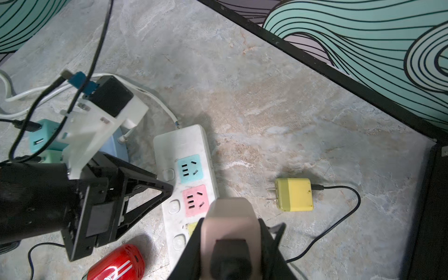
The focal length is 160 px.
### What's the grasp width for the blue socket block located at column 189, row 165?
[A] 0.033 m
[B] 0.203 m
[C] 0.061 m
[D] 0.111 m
A

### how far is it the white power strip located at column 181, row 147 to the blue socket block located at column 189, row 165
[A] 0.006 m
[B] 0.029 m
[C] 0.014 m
B

